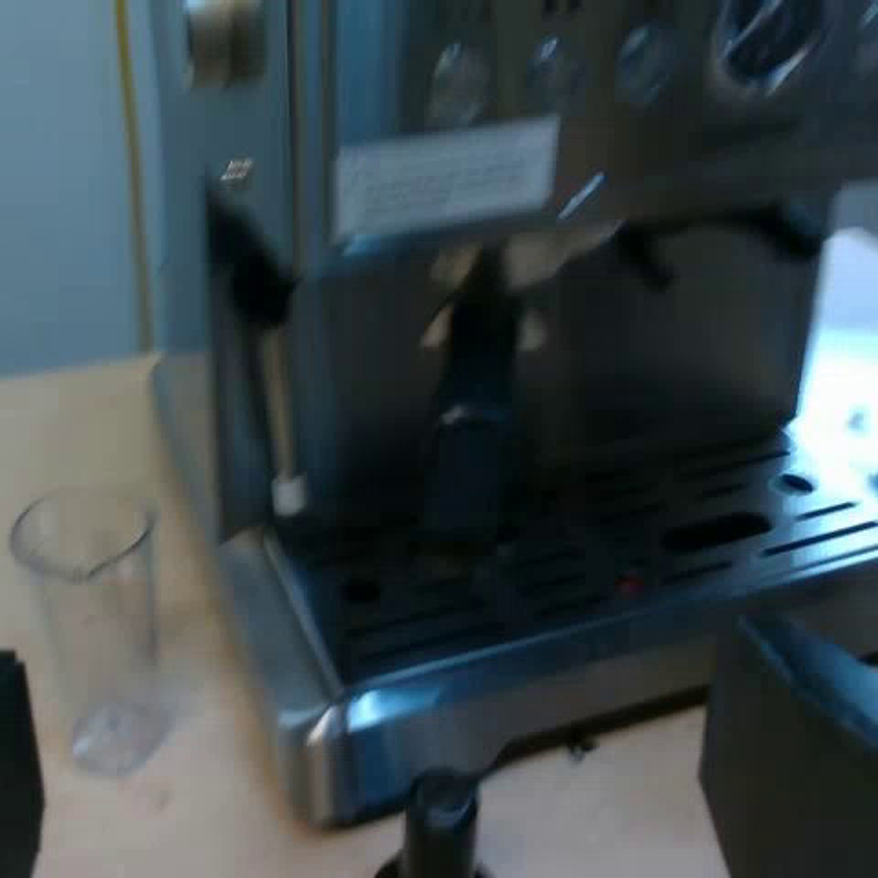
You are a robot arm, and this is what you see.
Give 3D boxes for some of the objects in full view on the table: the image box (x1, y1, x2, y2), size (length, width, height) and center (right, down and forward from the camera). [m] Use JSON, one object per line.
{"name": "clear drinking glass", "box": [11, 488, 166, 776], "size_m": [0.049, 0.047, 0.113], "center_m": [-0.134, 0.080, 0.432]}

